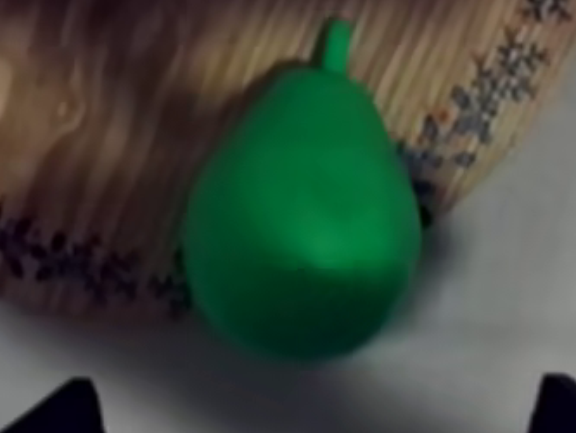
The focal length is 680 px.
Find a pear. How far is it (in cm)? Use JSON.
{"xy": [300, 226], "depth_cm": 14.7}
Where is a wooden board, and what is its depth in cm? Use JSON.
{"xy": [4, 82], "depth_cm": 19.1}
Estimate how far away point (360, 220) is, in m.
0.151
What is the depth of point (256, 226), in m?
0.148
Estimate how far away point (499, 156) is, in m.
0.203
